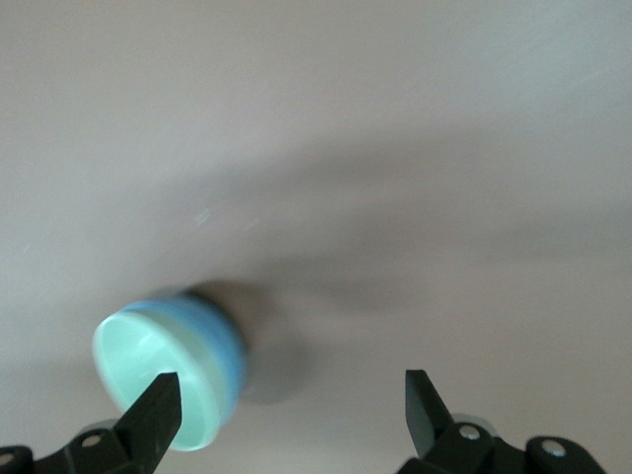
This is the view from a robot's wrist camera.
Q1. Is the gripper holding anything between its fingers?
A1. No, its two black fingers are apart with nothing gripped between them.

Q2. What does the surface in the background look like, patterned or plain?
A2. Plain, with soft blurry shadows

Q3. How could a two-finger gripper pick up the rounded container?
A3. Open the fingers around its rim or sides and close them gently so it doesn't slip or get squashed.

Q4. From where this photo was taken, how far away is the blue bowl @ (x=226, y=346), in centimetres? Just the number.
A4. 32.0

